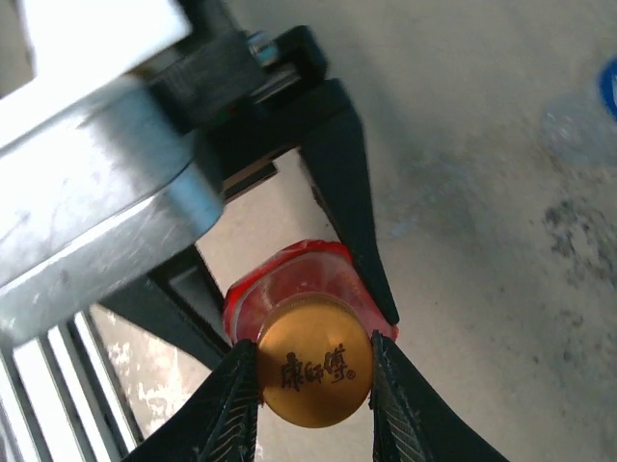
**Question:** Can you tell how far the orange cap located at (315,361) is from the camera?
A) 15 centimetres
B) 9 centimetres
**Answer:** B) 9 centimetres

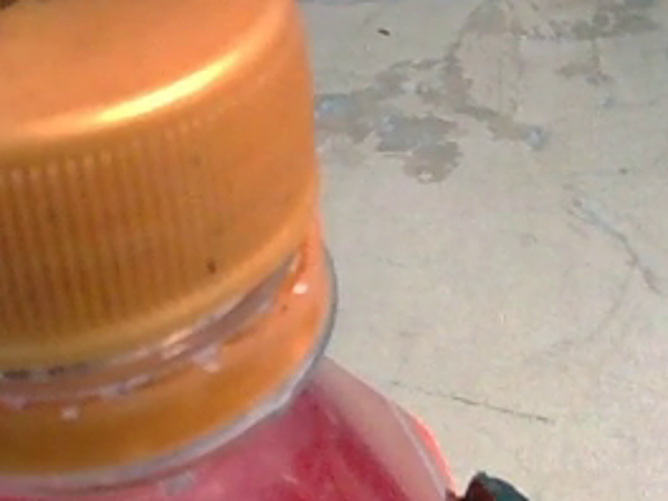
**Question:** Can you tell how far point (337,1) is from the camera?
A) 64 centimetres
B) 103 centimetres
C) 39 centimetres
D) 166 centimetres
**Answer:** A) 64 centimetres

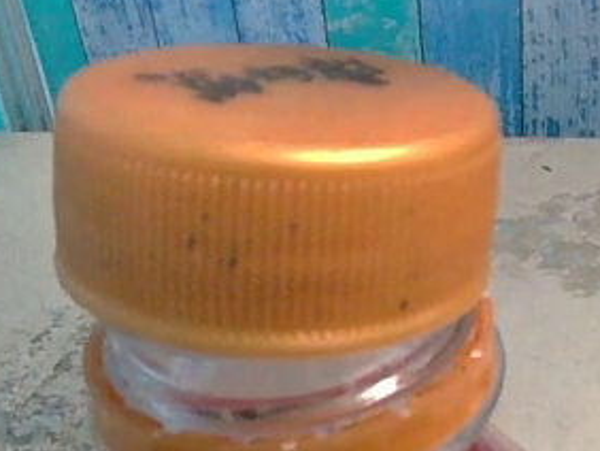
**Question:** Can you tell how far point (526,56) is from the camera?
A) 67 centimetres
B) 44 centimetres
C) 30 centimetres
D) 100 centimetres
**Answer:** A) 67 centimetres

